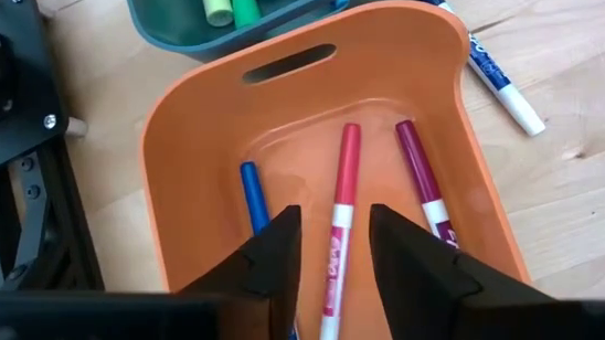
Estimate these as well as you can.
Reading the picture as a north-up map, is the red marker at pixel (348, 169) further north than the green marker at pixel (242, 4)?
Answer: no
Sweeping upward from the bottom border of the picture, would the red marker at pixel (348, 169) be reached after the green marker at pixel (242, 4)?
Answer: no
